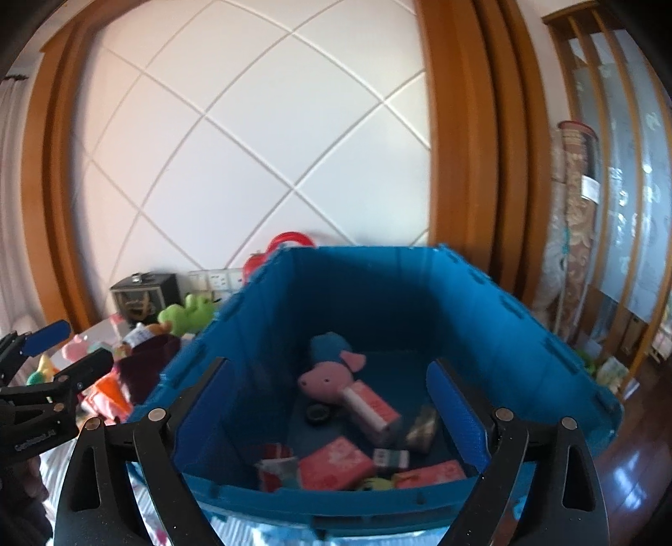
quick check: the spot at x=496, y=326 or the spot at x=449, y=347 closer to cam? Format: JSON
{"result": "spot at x=496, y=326"}

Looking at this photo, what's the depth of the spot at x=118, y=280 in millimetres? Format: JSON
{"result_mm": 839}

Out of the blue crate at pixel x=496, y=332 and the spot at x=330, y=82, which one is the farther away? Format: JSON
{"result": "spot at x=330, y=82"}

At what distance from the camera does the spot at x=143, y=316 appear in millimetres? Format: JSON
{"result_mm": 764}

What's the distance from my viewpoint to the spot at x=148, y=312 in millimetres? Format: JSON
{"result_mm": 769}

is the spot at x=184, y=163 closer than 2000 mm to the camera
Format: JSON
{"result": true}

